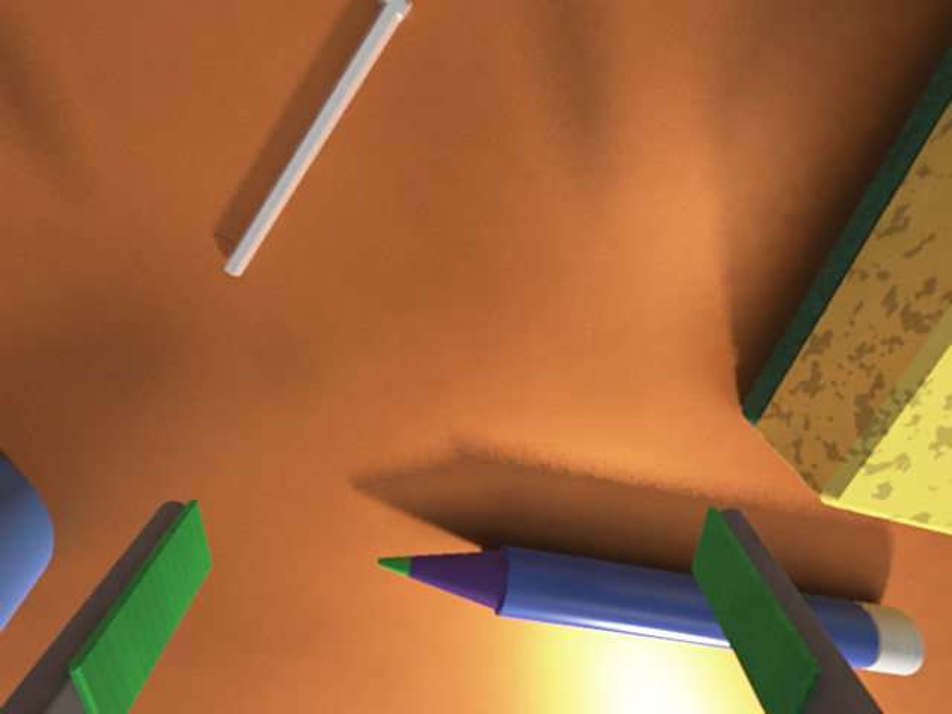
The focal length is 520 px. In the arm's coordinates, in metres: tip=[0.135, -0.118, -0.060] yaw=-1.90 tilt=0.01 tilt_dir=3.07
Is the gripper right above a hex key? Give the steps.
Hex key: at (319, 130)
Where the gripper would land: (457, 441)
Offset right in the picture ≈ -0.026 m
Offset up in the picture ≈ 0.067 m
Picture right, in the arm's axes = (cos(yaw), sin(yaw)) = (cos(-1.90), sin(-1.90)) = (-0.323, -0.946)
Picture up, in the arm's axes = (-sin(yaw), cos(yaw)) = (0.946, -0.323)
Move = offset right × picture right + offset up × picture up = -0.026 × (-0.323, -0.946) + 0.067 × (0.946, -0.323) = (0.072, 0.003) m
New position = tip + move = (0.135, -0.118) + (0.072, 0.003) = (0.207, -0.115) m
Length of the move = √(0.072² + 0.003²) = 0.072 m
Lined up (within 0.02 m)? 0.072 ≥ 0.02, so no
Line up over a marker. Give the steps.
Marker: at (644, 603)
Where the gripper would land: (457, 441)
Offset right in the picture ≈ 0.047 m
Offset up in the picture ≈ -0.037 m
Picture right, in the arm's axes = (cos(yaw), sin(yaw)) = (cos(-1.90), sin(-1.90)) = (-0.323, -0.946)
Picture up, in the arm's axes = (-sin(yaw), cos(yaw)) = (0.946, -0.323)
Move = offset right × picture right + offset up × picture up = 0.047 × (-0.323, -0.946) + (-0.037) × (0.946, -0.323) = (-0.050, -0.033) m
New position = tip + move = (0.135, -0.118) + (-0.050, -0.033) = (0.085, -0.151) m
Length of the move = √((-0.050)² + (-0.033)²) = 0.060 m
Already lined up (within 0.02 m)? 0.060 ≥ 0.02, so no
